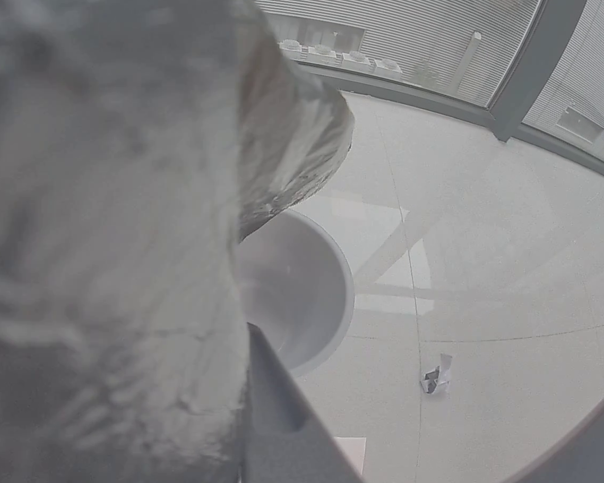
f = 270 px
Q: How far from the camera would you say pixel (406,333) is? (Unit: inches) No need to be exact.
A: Its depth is about 22 inches.
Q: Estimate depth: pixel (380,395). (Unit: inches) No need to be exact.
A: 19 inches.
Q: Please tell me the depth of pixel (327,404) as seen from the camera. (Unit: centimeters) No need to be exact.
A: Roughly 47 centimeters from the viewpoint.
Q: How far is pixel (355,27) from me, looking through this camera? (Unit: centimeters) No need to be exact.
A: It's 83 centimeters away.
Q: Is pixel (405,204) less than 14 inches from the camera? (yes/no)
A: no
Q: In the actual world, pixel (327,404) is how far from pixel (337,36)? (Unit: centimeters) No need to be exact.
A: They're about 110 centimeters apart.
